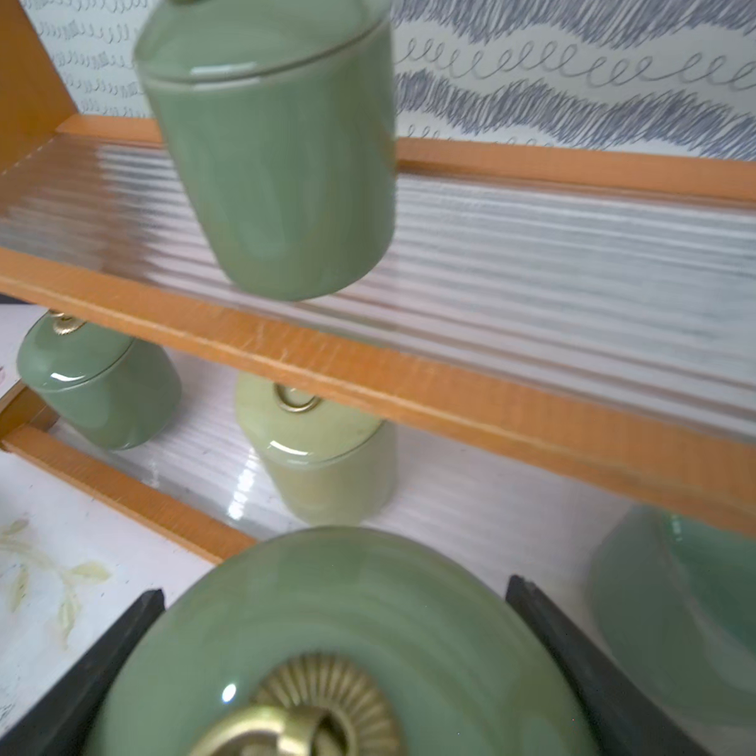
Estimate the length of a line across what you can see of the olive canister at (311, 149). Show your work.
Actual size ≈ 6.8 cm
Endpoints: (169, 149), (394, 149)
Apparent size = 394 - 169 = 225 px
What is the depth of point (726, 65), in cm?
22.7
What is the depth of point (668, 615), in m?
0.15
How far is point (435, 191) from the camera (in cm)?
19.3
